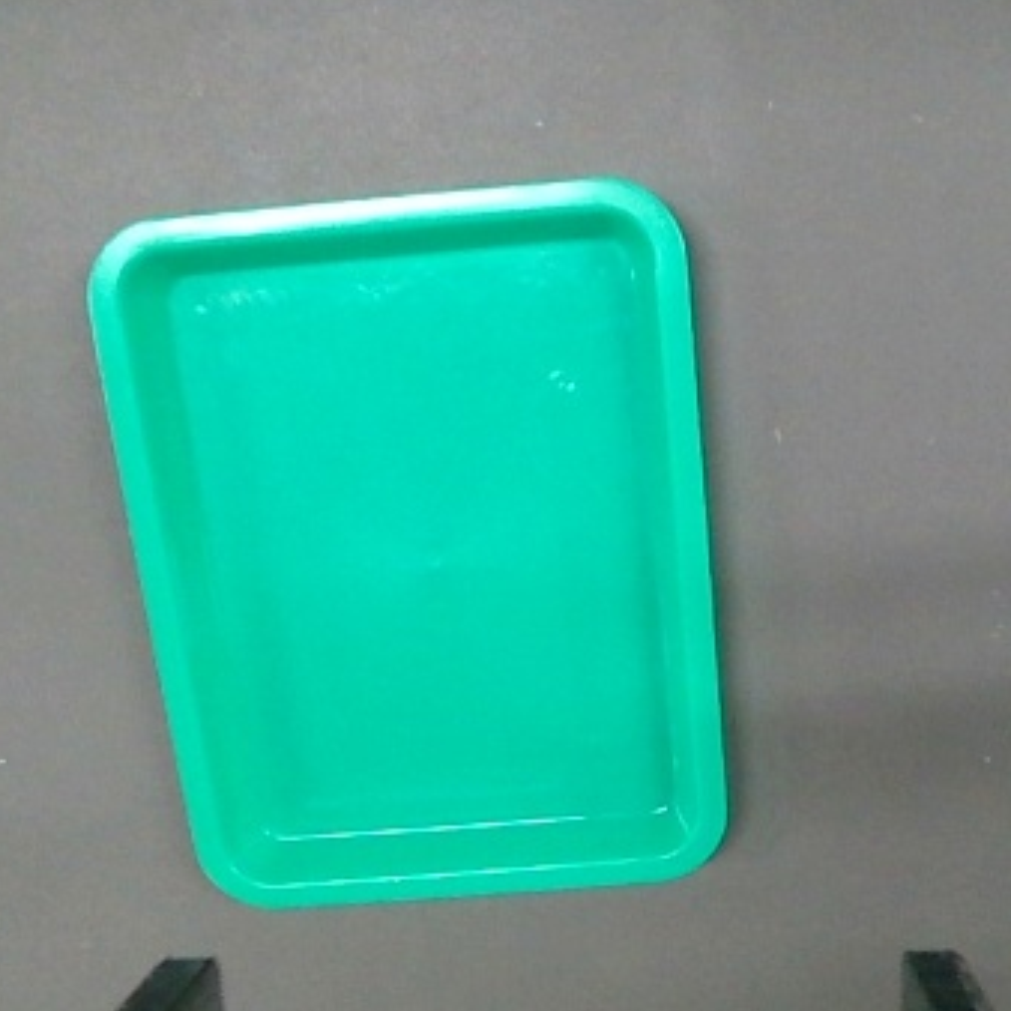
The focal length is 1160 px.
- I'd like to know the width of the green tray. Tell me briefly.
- Maybe 26.0 cm.
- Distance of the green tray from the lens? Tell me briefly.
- The depth is 54.7 cm.
